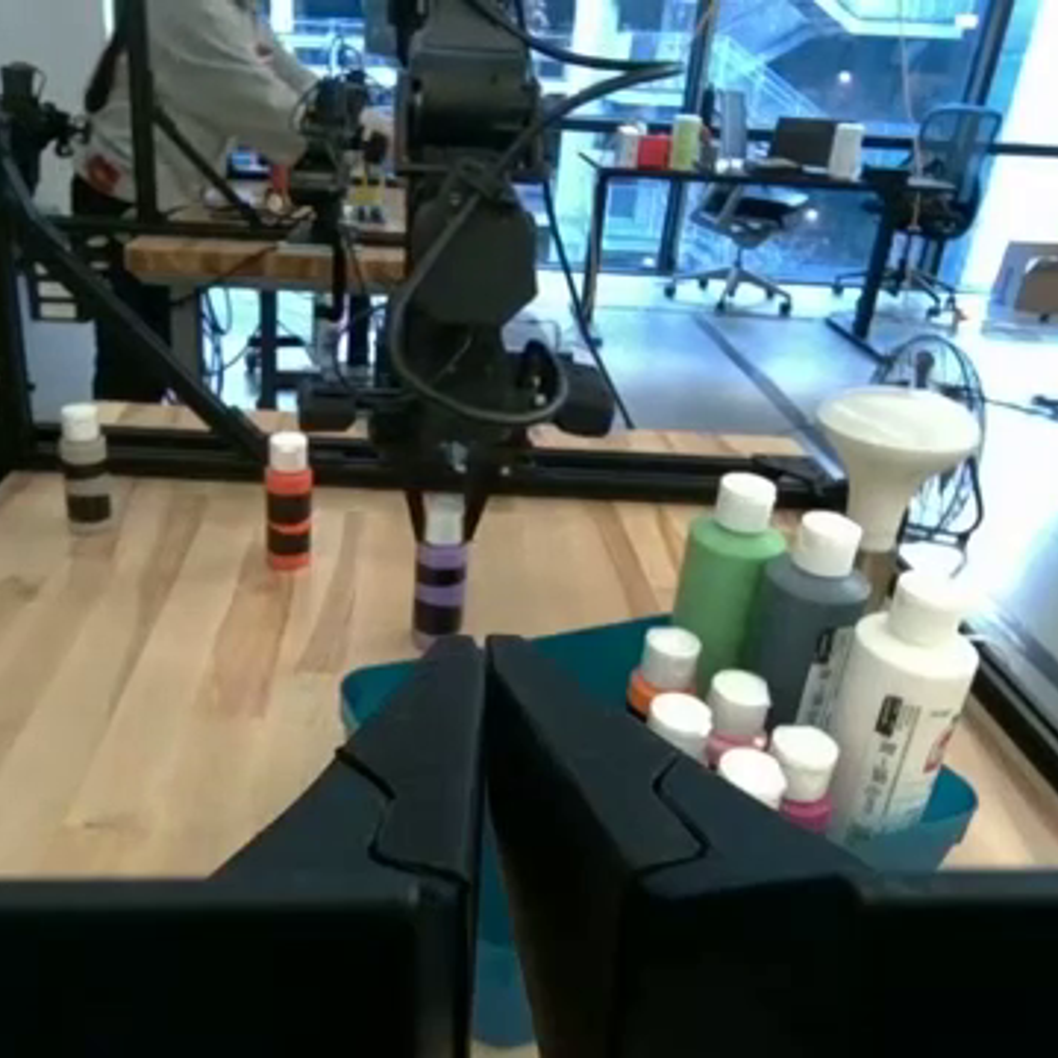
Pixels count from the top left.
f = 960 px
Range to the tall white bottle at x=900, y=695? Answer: Roughly 39.4 cm from the viewpoint.
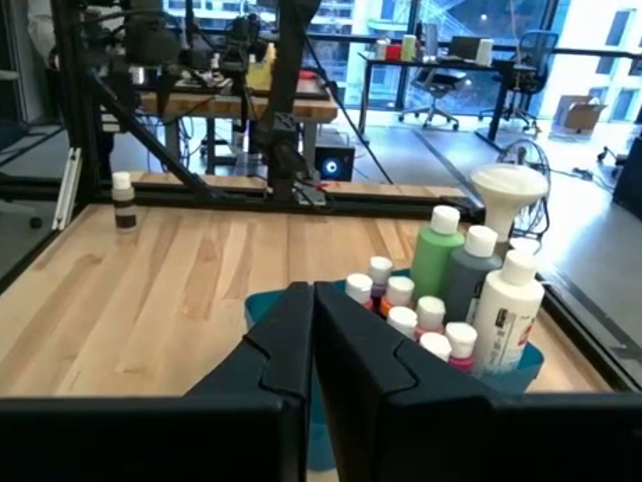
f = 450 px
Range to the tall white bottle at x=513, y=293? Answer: Roughly 39.3 cm from the viewpoint.
